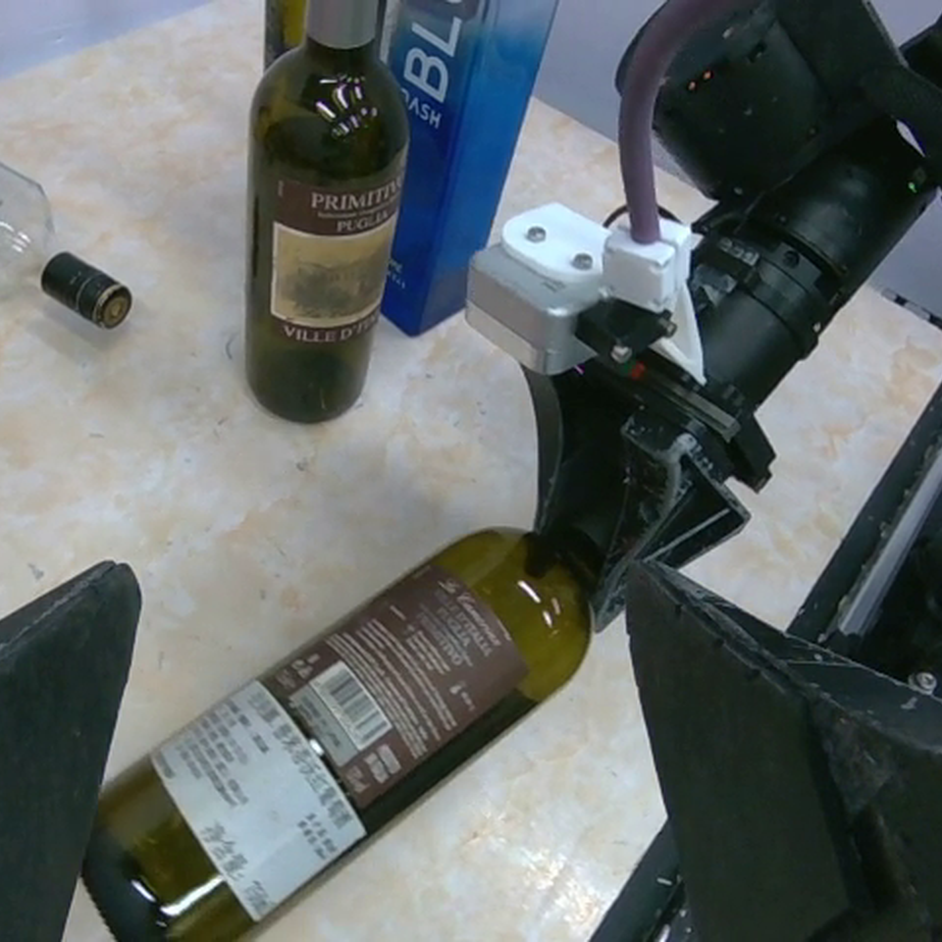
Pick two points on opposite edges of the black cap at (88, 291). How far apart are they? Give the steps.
True size ≈ 5.5 cm
Opposite edges: (46, 265), (126, 314)
Size in pixels = sqrt((126 - 46)^2 + (314 - 265)^2) = 94 px
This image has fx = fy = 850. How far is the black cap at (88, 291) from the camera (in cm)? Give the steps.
Depth = focal length * true size / size in pixels = 850 * 5.5 / 94 = 49.7 cm
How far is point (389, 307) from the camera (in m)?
0.565
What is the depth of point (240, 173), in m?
0.645
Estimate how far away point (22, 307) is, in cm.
53.7
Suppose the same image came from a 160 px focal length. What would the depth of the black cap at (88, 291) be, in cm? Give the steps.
Depth = focal length * true size / size in pixels = 160 * 5.5 / 94 = 9.4 cm
